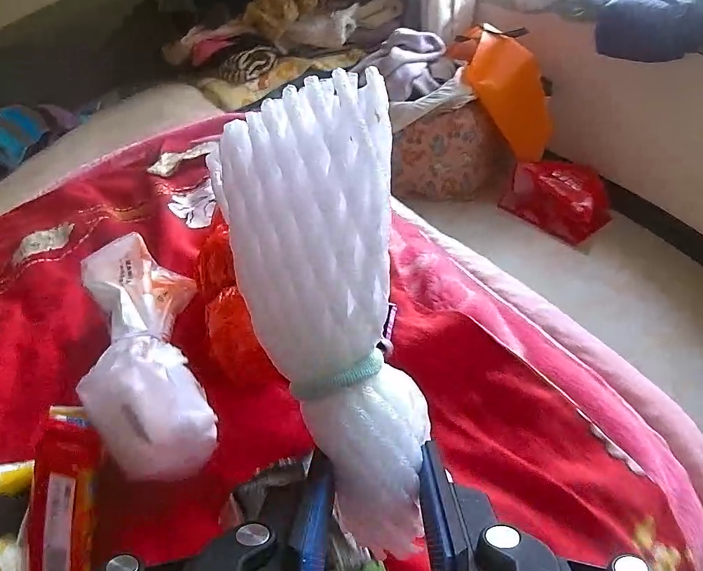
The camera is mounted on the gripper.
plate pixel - No plate in view
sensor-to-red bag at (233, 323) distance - 0.206 m
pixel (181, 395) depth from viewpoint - 0.170 m
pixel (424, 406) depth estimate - 0.108 m
